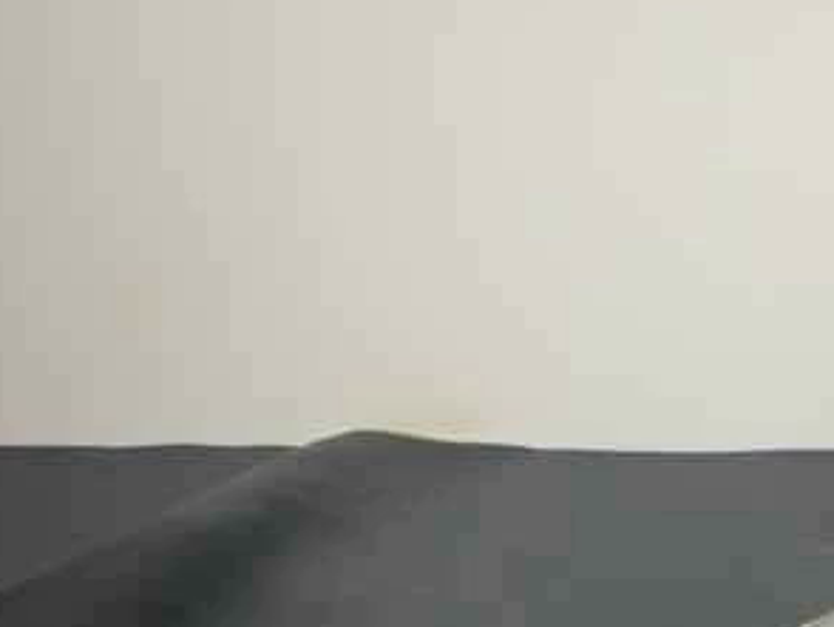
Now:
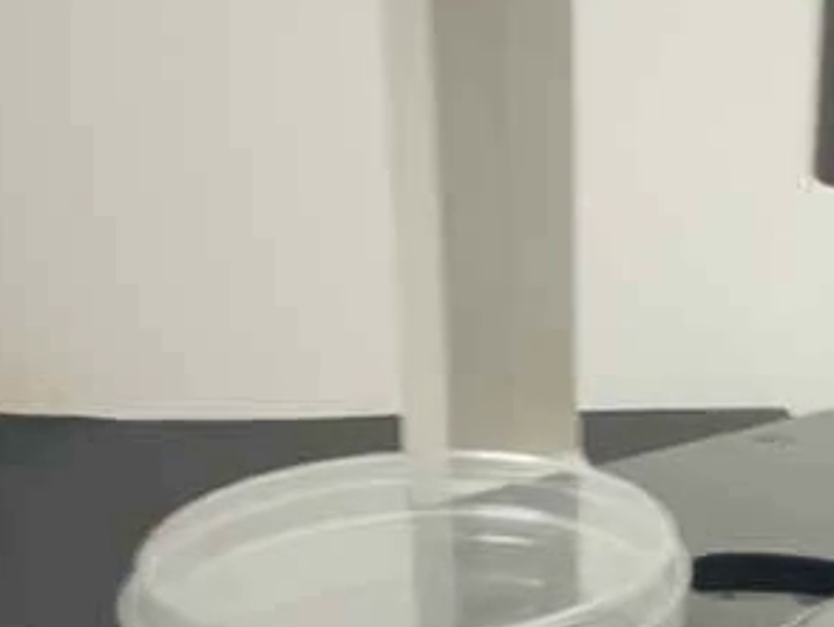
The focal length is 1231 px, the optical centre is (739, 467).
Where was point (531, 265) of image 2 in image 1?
out of view
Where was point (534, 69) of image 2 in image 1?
out of view
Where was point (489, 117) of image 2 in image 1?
out of view
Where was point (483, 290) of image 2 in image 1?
out of view
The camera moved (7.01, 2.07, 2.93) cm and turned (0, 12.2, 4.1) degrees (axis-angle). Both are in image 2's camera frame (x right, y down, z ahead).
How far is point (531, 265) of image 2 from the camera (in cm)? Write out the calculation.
In image 1: out of view, so can't triangulate
Depth ≈ 29.8 cm
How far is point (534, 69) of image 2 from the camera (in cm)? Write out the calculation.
In image 1: out of view, so can't triangulate
Depth ≈ 29.2 cm
